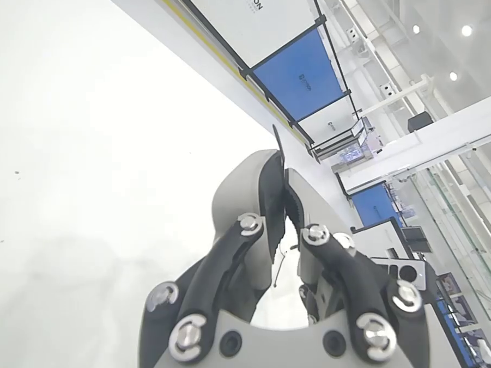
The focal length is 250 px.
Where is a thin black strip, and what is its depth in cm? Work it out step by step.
Position in the image: (319, 22)
Edge pixels: (253, 70), (325, 17)
Size in the image = sqrt((325 - 253)**2 + (70 - 17)**2) = 89 px
Real size ~ 84.7 cm
Distance from the camera = focal length * real size / size in the image = 250 * 84.7 / 89 = 237.9 cm
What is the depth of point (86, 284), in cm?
18.5
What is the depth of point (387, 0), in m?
4.974
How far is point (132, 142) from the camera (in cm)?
28.5
